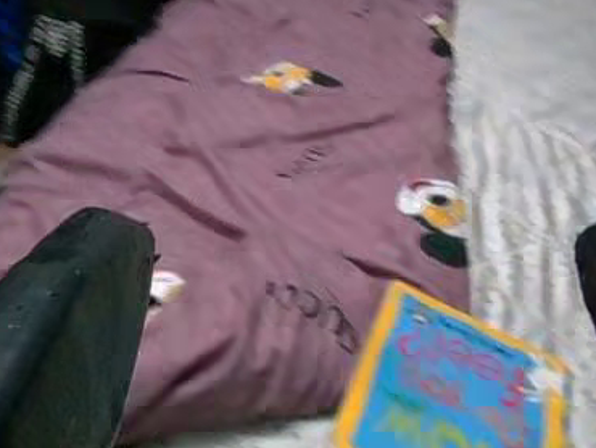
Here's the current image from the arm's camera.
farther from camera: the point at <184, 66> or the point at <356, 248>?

point at <184, 66>

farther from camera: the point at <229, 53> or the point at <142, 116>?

point at <229, 53>

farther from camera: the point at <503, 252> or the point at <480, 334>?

point at <503, 252>

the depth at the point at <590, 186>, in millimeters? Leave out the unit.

757

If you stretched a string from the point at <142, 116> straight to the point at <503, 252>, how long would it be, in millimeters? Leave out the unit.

447

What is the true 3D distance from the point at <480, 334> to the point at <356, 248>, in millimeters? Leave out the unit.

133

